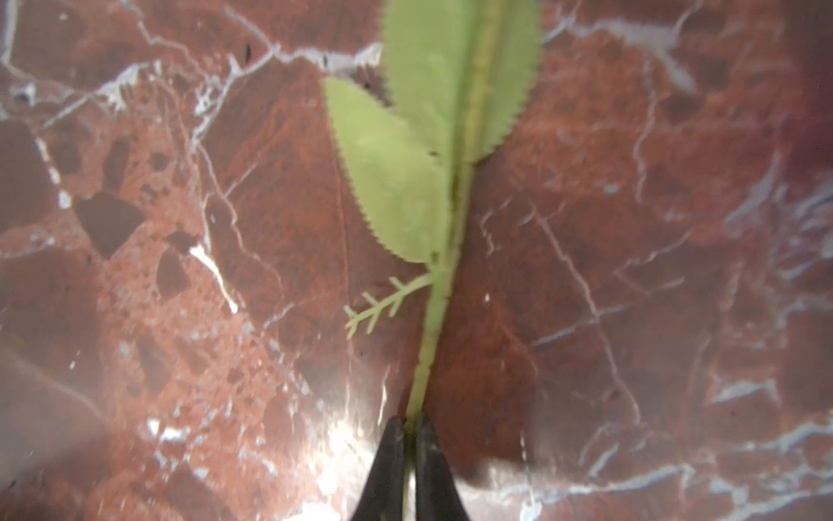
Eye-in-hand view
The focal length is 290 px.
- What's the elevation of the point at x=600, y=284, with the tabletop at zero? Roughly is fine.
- about 0.00 m
